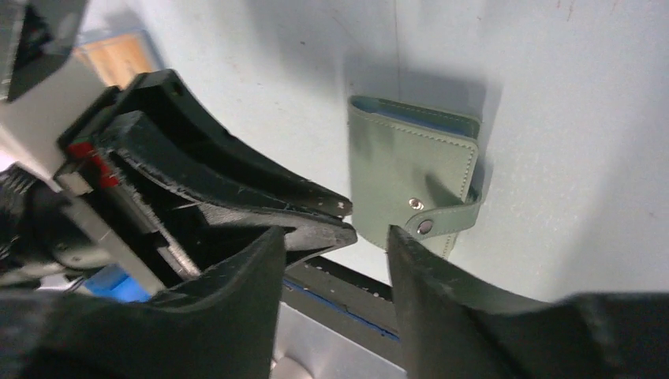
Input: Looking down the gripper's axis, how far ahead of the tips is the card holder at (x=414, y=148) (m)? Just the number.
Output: 0.054
